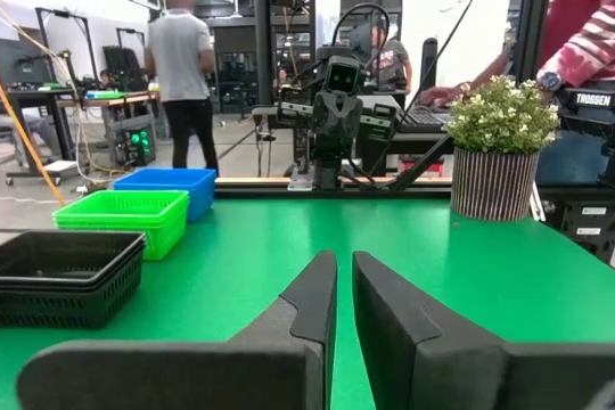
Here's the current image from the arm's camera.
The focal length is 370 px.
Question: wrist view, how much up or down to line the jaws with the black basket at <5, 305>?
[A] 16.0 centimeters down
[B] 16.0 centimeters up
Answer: A

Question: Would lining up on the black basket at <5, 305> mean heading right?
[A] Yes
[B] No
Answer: B

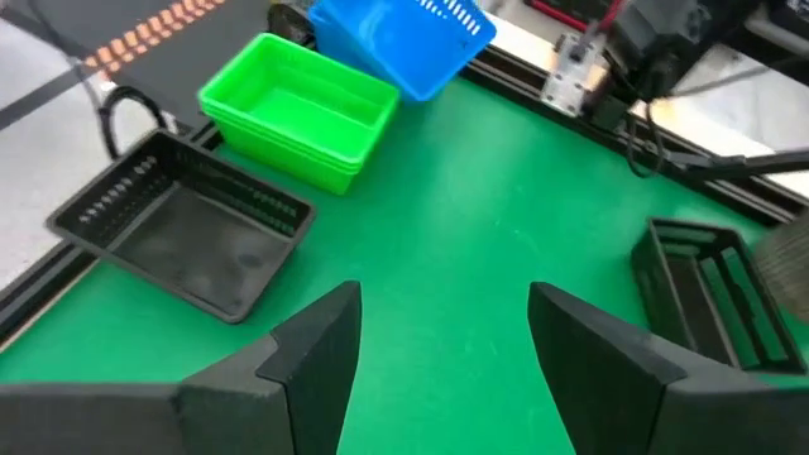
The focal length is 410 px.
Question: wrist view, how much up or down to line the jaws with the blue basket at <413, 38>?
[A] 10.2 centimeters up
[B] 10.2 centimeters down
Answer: A

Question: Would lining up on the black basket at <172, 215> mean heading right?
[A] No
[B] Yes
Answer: A

